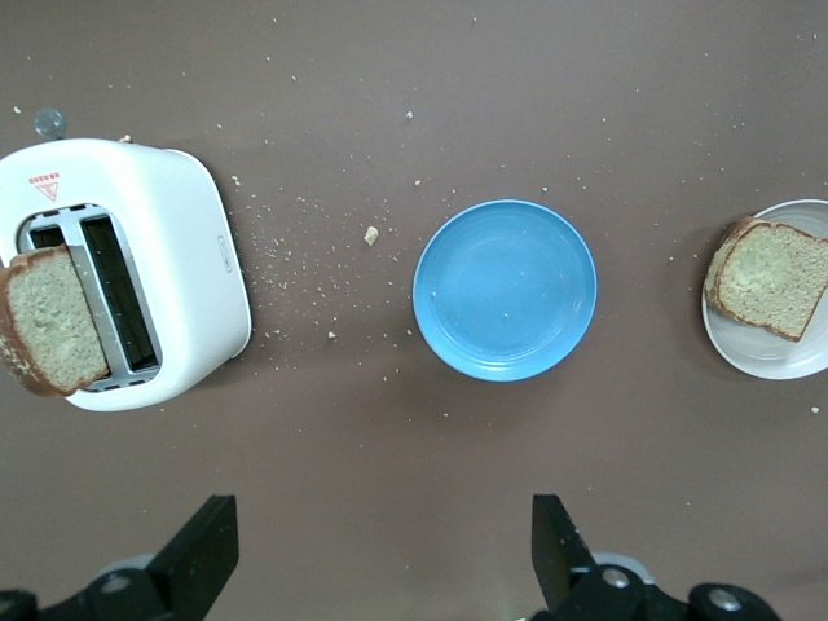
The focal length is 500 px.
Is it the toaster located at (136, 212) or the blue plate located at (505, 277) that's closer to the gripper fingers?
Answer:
The toaster.
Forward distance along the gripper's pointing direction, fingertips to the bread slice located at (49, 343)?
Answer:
7.9 inches.
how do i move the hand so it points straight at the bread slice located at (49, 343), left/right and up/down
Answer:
10.2 inches left / 1.0 inches up.
